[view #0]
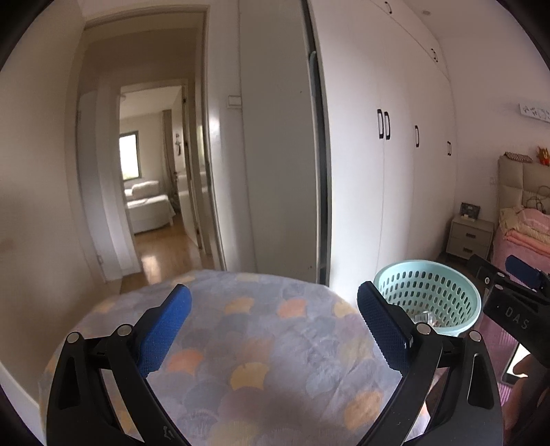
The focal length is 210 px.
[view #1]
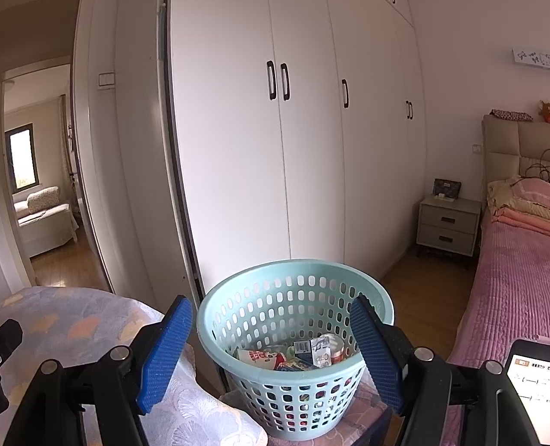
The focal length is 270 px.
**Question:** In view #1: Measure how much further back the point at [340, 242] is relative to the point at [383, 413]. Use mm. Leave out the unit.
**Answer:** 774

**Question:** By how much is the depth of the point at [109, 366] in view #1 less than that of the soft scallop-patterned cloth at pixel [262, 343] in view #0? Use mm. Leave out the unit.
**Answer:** 206

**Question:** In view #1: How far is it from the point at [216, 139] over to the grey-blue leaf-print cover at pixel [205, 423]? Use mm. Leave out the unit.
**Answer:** 584

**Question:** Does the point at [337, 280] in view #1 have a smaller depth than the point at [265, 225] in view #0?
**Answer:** Yes

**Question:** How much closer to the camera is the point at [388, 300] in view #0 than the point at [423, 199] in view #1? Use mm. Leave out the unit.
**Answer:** 1524

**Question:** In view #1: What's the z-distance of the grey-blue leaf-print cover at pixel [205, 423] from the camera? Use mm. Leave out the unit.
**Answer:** 194

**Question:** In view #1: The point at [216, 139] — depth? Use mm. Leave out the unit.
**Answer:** 615

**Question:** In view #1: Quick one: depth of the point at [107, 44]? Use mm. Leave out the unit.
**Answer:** 765

